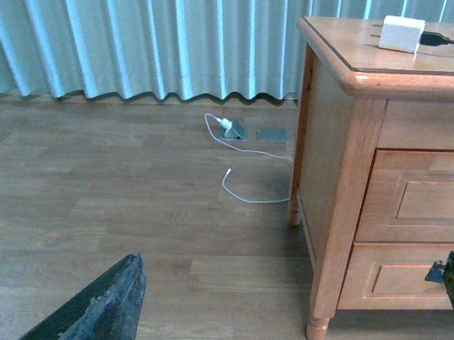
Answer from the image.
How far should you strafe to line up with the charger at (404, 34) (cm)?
My estimate is 17.8 cm to the right.
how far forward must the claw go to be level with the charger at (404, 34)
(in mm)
Approx. 406 mm.
